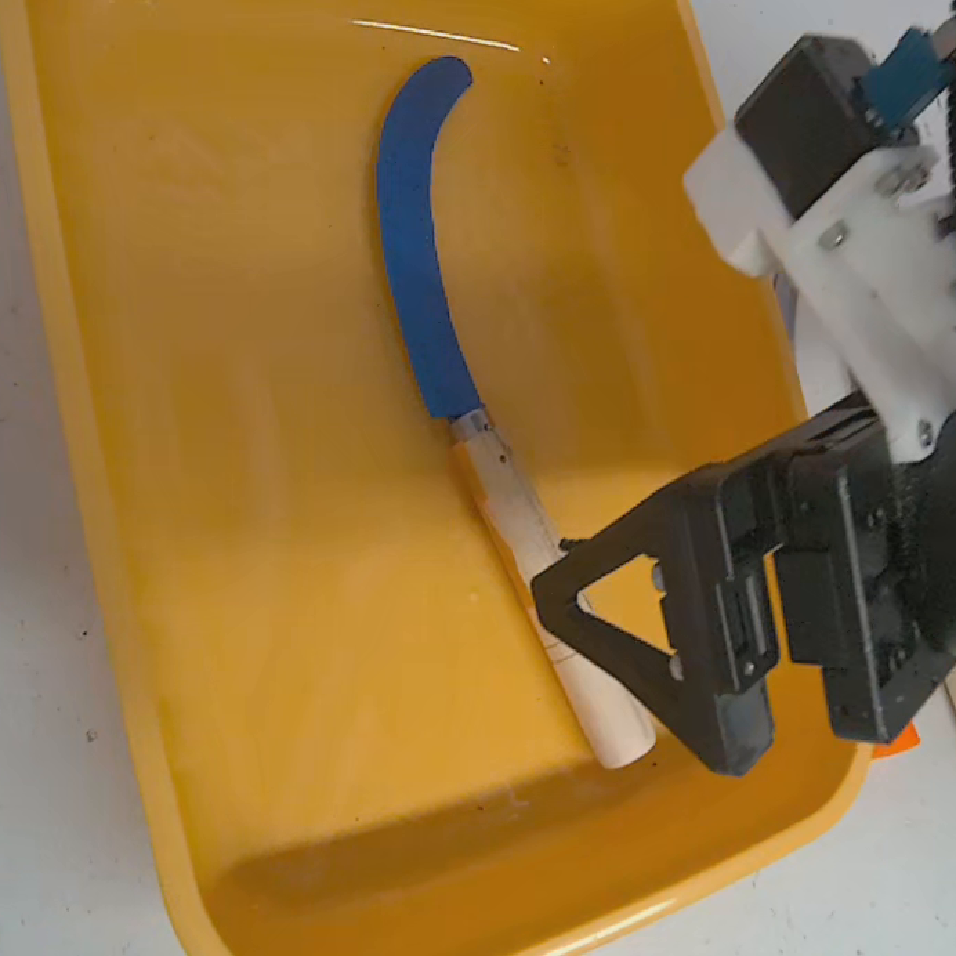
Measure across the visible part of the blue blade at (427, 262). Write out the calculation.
Actual size ≈ 13.8 cm
Endpoints: (422, 67), (432, 415)
Apparent size = √((432 − 422)² + (415 − 67)²) = 348 px
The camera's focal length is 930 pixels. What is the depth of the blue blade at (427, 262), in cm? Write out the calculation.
Depth = focal length × actual size / apparent size = 930 × 13.8 / 348 = 36.9 cm
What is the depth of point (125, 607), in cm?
22.9
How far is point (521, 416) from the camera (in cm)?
37.4
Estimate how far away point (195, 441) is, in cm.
31.7
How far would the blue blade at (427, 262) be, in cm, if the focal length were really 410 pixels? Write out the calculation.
Depth = focal length × actual size / apparent size = 410 × 13.8 / 348 = 16.3 cm
